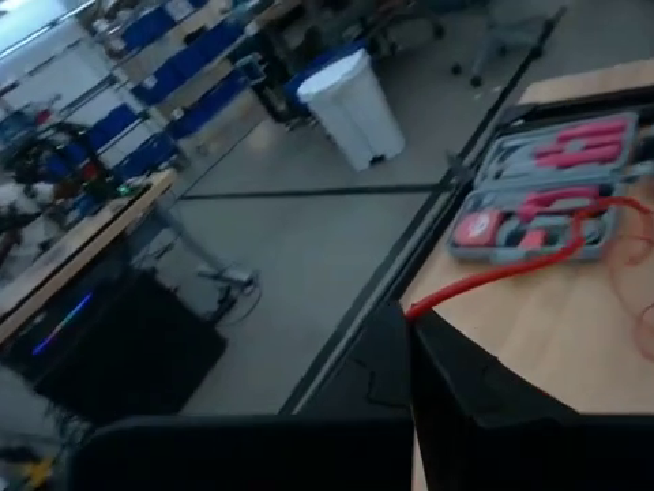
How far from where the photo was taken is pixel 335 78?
2.52 m

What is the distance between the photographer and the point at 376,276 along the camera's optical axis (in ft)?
6.60

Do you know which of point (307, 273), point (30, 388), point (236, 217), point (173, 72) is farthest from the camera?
point (173, 72)

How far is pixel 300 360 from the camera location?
188.4cm

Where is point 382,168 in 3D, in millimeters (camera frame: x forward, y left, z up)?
(2772, -352, 485)

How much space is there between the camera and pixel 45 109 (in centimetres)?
444.5

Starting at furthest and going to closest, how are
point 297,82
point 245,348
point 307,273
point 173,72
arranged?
point 173,72
point 297,82
point 307,273
point 245,348

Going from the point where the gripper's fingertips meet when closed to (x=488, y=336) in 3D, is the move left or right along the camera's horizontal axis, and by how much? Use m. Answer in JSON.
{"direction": "right", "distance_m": 0.156}

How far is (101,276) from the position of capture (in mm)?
2366

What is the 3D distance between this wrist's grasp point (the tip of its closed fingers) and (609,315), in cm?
38.8

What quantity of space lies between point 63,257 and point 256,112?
3608 millimetres

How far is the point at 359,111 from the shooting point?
8.602 ft

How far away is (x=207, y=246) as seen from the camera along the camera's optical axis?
350.4cm

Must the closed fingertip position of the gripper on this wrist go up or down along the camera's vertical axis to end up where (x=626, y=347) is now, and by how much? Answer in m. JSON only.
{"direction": "down", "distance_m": 0.071}

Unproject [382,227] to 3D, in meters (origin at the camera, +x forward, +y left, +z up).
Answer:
(2.288, -0.291, 0.096)

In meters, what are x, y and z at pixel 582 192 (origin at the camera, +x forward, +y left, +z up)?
(0.504, -0.309, 0.064)

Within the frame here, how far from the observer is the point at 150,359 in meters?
2.03

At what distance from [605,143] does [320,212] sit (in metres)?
2.32

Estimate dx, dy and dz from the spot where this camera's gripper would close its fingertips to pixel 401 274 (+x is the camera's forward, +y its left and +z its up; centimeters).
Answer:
(49.4, -8.2, -2.0)

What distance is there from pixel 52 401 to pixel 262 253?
1.38 metres

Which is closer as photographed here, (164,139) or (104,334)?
(104,334)

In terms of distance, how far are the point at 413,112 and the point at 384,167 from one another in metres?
0.65

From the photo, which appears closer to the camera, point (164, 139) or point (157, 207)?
point (157, 207)

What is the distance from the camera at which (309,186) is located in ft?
10.56

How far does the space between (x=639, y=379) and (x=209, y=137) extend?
554.0 centimetres

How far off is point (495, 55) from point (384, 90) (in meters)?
1.05

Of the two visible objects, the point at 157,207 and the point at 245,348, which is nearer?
the point at 245,348
